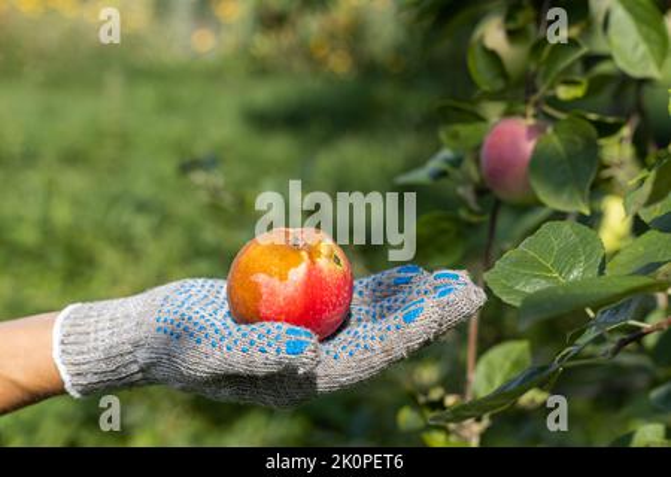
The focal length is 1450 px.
Can the hand, opened 20 centimetres, get around the red apple near (291, 280)?
Answer:
Yes
What's the range from the camera to the gray knit glove near (254, 352)? Say it as you would aloud.
Answer:
Seventy-four centimetres
What's the 3D distance the gray knit glove near (254, 352) to the glove cuff near (94, 349)? Say it as you would aloud.
Answer:
Thirteen centimetres
How much length does the gray knit glove near (254, 352) have? Say it as you would aloud.
Answer:
Twenty-three centimetres
